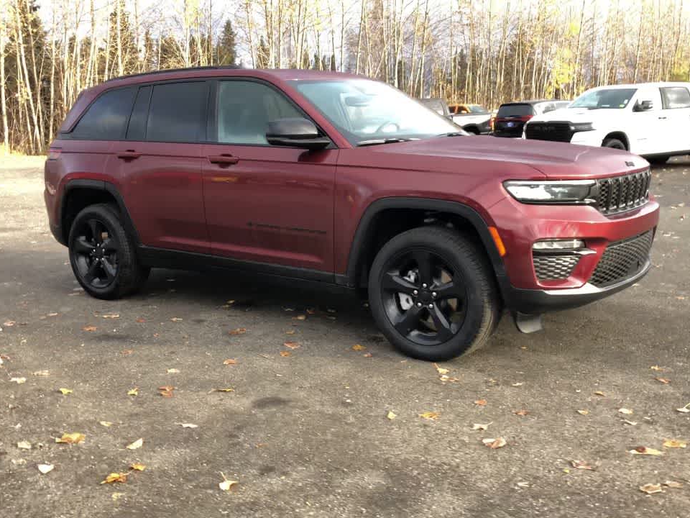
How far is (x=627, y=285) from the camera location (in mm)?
5011

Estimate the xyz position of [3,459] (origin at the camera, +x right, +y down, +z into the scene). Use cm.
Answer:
(-160, 94, 356)

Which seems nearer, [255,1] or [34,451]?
[34,451]

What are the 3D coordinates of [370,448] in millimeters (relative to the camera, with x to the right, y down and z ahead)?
(122, 909, 3694)

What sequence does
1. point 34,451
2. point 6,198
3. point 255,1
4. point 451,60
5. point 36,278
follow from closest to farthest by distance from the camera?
point 34,451
point 36,278
point 6,198
point 255,1
point 451,60

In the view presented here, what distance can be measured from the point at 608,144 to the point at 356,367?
13.4 m

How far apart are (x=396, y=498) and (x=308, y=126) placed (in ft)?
8.80

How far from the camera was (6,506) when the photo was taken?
10.2 feet

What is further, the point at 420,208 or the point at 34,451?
the point at 420,208

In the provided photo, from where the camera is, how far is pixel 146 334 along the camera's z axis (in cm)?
568

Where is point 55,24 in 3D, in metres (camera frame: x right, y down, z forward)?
(-14.13, -11.46, 37.23)

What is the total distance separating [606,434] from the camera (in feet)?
12.6

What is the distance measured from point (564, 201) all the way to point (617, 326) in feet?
5.52

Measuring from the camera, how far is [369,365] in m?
4.93

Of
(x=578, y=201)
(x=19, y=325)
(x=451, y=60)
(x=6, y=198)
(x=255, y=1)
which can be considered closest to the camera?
(x=578, y=201)

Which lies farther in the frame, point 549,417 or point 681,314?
point 681,314

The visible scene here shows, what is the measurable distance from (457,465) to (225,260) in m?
2.90

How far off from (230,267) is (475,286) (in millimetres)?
2042

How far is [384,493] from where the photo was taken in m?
3.24

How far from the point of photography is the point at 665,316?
606cm

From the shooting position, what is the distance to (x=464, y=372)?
4.80m

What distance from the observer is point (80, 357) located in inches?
202

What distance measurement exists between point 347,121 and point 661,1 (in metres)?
78.2
